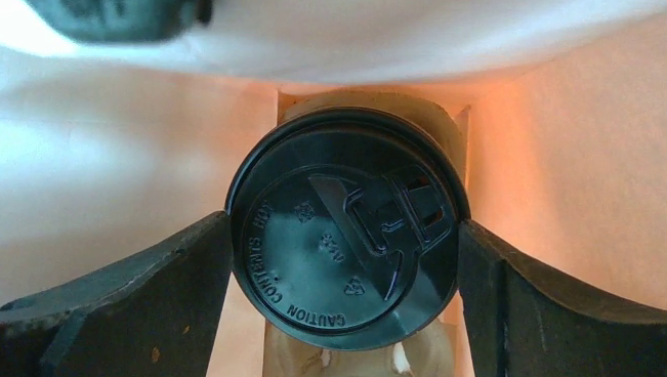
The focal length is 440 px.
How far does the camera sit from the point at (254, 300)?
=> Somewhere near 151 mm.
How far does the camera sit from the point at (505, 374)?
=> Somewhere near 94 mm.
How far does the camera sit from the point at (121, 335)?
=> Somewhere near 85 mm.
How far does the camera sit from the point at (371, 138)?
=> Somewhere near 140 mm.
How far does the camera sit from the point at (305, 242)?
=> Somewhere near 147 mm.
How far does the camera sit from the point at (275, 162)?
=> Somewhere near 145 mm.
